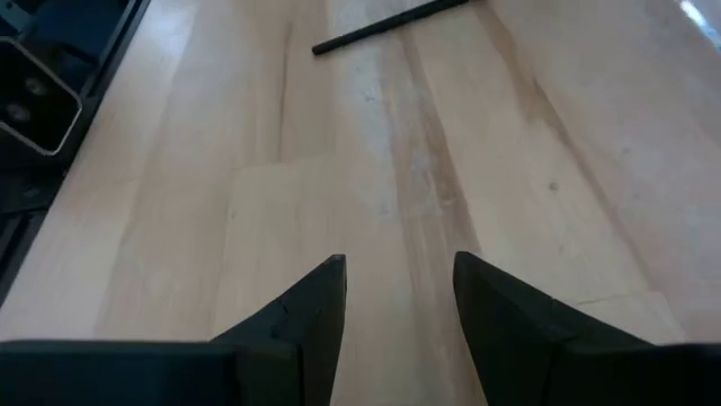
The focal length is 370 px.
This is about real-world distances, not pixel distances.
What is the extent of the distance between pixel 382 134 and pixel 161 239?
0.332 ft

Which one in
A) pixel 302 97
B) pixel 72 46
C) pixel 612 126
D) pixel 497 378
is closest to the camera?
pixel 497 378

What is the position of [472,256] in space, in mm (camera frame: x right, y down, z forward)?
(30, 14, 101)

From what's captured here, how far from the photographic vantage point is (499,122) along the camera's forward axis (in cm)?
15.4

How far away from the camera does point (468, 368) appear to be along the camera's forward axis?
0.343 feet

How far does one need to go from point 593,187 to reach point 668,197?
0.075 ft

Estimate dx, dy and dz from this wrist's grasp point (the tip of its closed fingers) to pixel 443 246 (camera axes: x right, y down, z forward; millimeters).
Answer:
(17, -4, 18)

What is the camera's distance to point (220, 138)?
17.7 cm

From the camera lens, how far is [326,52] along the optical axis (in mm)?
202

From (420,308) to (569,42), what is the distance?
0.491 feet

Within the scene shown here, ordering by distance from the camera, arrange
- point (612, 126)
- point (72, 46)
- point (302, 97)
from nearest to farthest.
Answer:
1. point (612, 126)
2. point (302, 97)
3. point (72, 46)

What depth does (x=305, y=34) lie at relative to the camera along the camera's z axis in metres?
0.216

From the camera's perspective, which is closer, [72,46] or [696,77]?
[696,77]

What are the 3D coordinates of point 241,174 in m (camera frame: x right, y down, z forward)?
(-0.053, -0.013, 0.161)

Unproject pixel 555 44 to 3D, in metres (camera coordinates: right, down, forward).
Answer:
(0.093, -0.077, 0.176)

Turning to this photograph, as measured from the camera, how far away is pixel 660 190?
0.125 meters

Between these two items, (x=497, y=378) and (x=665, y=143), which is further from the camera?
(x=665, y=143)

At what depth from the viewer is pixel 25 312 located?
0.454 ft

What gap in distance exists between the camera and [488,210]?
132mm

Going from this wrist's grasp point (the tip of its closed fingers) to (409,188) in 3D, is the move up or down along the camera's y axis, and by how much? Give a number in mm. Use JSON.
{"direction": "up", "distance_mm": 25}

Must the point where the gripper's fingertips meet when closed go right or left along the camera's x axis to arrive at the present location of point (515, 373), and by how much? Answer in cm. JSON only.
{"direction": "right", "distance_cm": 1.9}

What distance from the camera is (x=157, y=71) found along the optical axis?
0.219 m

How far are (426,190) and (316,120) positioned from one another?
66mm

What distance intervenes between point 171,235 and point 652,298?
16.8 centimetres

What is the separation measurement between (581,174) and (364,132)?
87 millimetres

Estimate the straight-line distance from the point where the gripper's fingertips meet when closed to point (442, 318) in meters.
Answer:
0.022

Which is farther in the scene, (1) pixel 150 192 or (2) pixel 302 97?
(2) pixel 302 97
